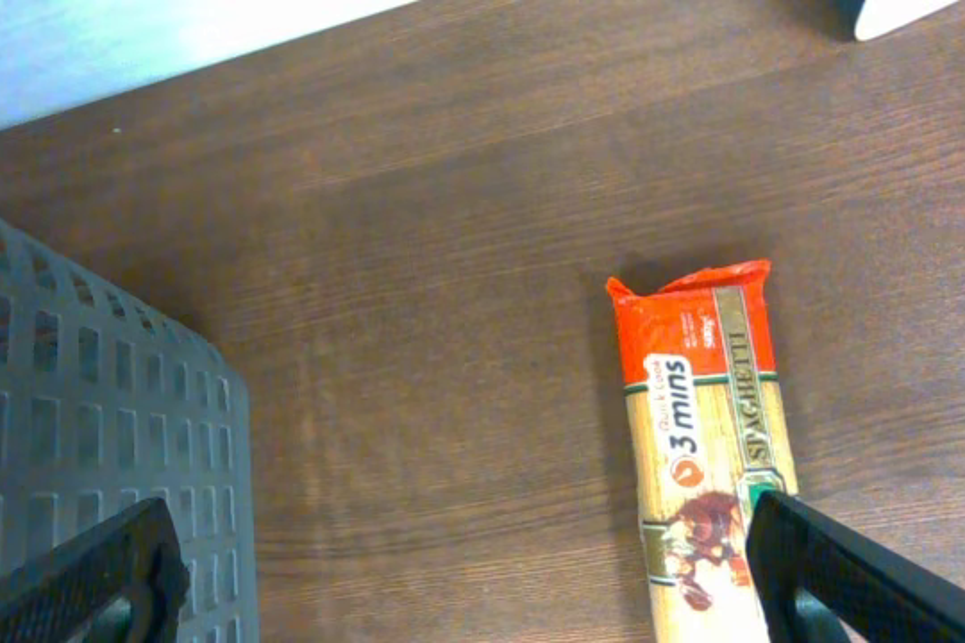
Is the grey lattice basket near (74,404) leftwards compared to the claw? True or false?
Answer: true
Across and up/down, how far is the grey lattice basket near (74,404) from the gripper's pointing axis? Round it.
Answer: left 16 cm, down 6 cm
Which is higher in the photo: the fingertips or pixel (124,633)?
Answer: the fingertips
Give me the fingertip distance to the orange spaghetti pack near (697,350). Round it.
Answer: about 26 cm
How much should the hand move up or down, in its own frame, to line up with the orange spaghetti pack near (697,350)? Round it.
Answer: down 8 cm
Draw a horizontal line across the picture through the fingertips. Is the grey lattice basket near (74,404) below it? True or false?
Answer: false
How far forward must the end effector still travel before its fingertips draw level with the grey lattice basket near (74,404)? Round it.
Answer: about 12 cm
